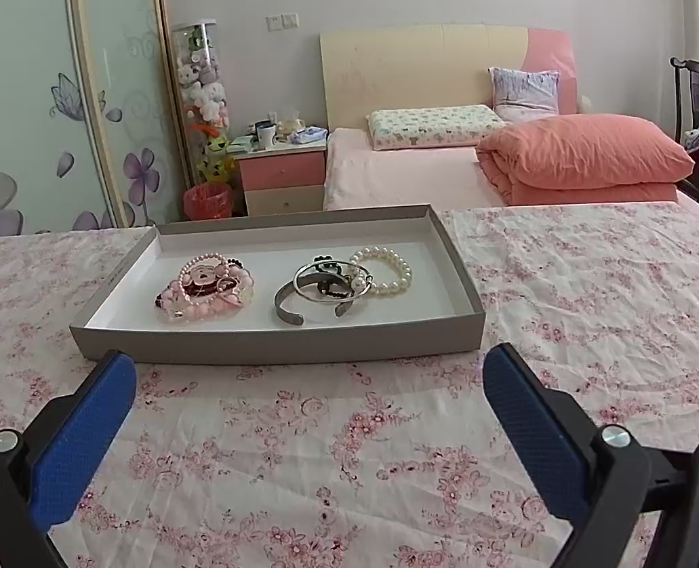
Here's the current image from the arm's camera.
Query: What is the true 3D distance from pixel <175, 182> to pixel <624, 211> in inches? Roughly is fine. Leave out the unit.
Result: 88
Query: What is the true 3D distance from pixel <358, 304> to pixel <267, 116> in inches? Roughly is fine. Leave out the unit.
Result: 84
Query: What is the true 3D distance from pixel <180, 459> to pixel <321, 308> in inches? Roughly is fine. Leave out the unit.
Result: 7
Query: For this image, is pixel <267, 116> less than 180 inches away from the camera? Write 1 for yes and 0 for no.
Result: 1
Query: Compute the depth of pixel <180, 459> in camera coordinates. (Unit: inches) Roughly is fine. Leave out the unit.
Result: 9
Query: Which has the lower depth value, pixel <358, 304> or pixel <175, 182>?
Result: pixel <358, 304>
Query: Of the two, pixel <321, 308> and pixel <624, 211>, which one is farther back?
Result: pixel <624, 211>
